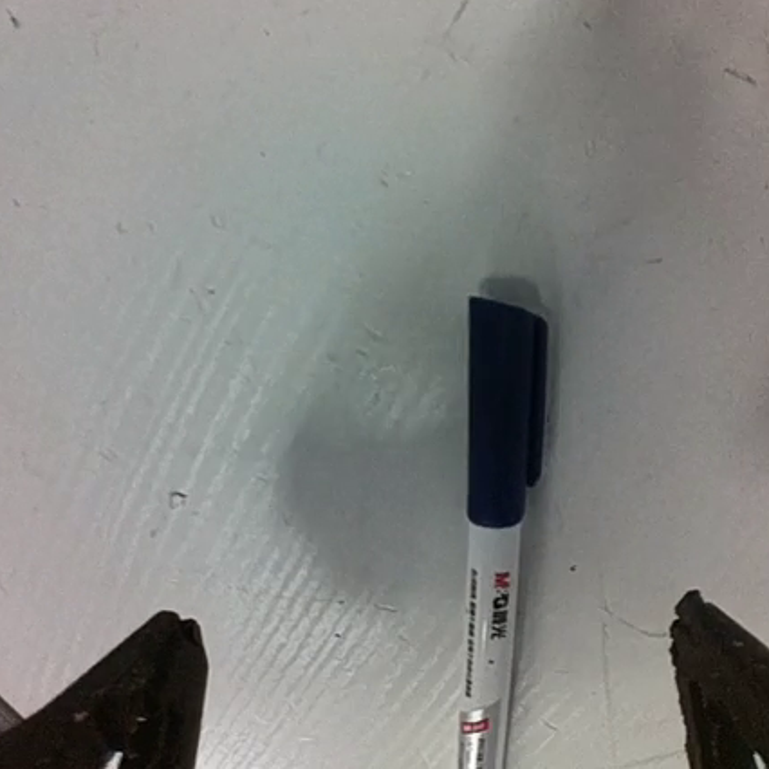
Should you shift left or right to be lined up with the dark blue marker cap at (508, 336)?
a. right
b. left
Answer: a. right
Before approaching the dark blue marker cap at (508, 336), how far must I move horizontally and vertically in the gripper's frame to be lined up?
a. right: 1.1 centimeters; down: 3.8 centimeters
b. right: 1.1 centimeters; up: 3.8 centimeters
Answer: b. right: 1.1 centimeters; up: 3.8 centimeters
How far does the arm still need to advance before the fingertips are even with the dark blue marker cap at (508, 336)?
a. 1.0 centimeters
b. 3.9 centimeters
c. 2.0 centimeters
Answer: b. 3.9 centimeters
